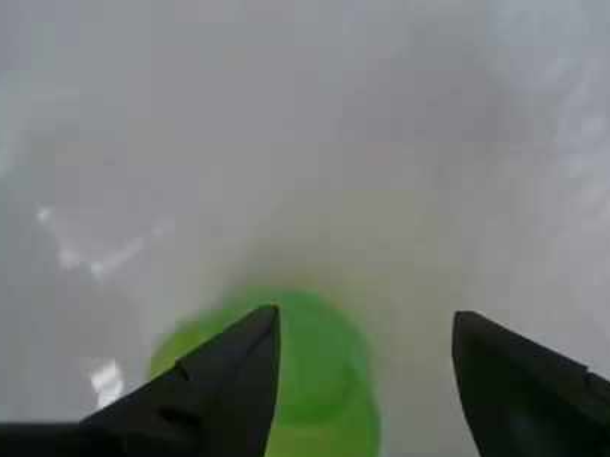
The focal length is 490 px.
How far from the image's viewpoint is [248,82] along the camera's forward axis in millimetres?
230

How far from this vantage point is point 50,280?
0.994ft

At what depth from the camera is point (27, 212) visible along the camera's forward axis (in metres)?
0.285

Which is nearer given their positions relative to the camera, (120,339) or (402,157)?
(402,157)

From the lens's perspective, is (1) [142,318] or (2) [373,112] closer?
(2) [373,112]

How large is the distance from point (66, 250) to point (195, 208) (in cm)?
9.2

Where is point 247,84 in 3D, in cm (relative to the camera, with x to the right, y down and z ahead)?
(-2.7, -6.8, 23.1)

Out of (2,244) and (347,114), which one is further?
(2,244)

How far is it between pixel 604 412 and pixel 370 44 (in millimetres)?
184

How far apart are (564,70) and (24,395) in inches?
15.15

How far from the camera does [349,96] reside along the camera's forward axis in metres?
0.220

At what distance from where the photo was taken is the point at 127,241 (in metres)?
0.274

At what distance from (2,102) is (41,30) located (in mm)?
47

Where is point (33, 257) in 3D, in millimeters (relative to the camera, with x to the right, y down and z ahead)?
(-165, 18, 298)

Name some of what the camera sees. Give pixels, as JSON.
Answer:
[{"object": "green bowl", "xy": [290, 386]}]

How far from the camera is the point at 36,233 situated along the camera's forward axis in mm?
289

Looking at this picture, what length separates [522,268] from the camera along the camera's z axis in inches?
8.76

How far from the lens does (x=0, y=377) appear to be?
0.342 metres
